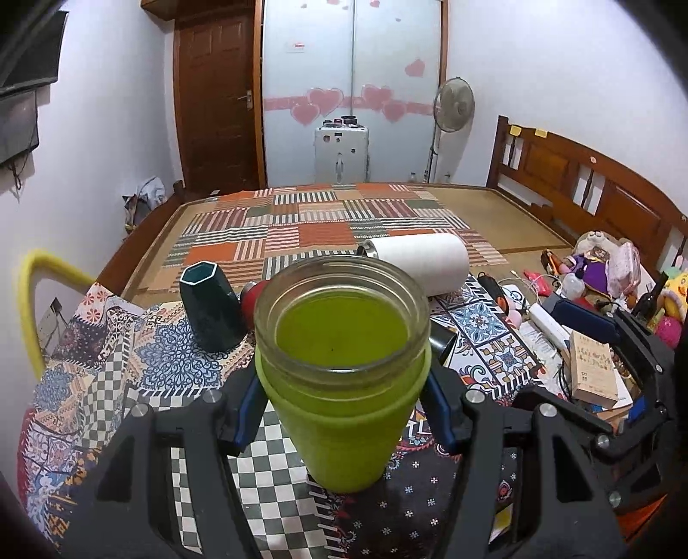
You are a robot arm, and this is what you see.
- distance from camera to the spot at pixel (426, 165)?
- 217.3 cm
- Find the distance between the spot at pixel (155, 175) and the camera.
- 180.5 cm
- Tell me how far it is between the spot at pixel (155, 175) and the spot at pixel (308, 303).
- 257.8 cm
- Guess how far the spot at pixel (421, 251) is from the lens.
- 30.0 cm
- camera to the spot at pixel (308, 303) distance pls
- 8.7 cm
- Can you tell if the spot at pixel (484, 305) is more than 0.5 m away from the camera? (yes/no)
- No
